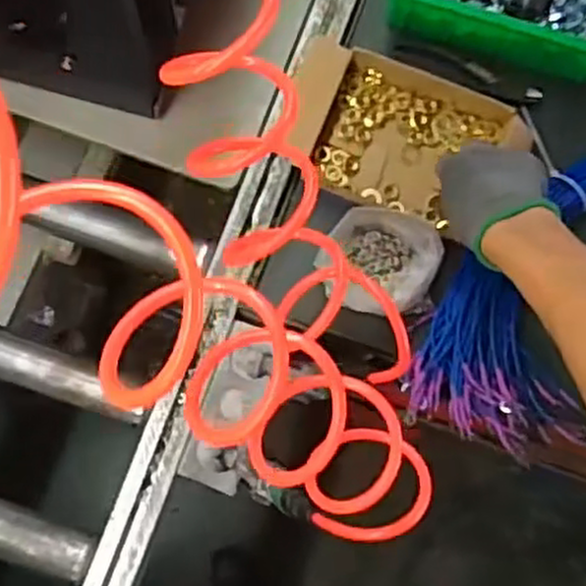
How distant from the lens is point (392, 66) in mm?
741

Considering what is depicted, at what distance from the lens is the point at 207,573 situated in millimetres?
1368

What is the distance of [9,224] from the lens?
21.4 centimetres

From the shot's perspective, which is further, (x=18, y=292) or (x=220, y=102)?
(x=18, y=292)

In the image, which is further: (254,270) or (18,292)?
(18,292)

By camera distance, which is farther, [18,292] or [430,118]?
[18,292]

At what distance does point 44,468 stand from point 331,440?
1.08 metres

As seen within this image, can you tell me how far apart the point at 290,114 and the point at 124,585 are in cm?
45.4

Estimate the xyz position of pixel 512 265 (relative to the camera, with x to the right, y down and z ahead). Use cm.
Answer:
(15.4, -2.0, 52.9)

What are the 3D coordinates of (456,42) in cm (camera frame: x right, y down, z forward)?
(16.4, -25.1, 74.9)

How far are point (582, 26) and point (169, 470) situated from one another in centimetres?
58.2

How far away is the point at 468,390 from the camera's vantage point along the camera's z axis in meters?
0.68

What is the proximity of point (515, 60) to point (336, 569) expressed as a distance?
94.8cm

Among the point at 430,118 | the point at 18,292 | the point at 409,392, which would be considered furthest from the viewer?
the point at 18,292

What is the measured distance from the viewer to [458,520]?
1.36 meters

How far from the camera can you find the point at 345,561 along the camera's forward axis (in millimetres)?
1345

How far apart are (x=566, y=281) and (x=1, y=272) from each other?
348 millimetres

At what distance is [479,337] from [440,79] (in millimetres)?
259

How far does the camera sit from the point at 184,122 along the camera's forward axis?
760 millimetres

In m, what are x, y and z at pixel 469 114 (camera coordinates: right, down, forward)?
(0.175, -0.177, 0.741)

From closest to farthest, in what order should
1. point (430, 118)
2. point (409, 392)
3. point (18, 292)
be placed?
point (409, 392)
point (430, 118)
point (18, 292)

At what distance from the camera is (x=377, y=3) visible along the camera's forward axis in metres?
0.77

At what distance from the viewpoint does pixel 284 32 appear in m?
0.78
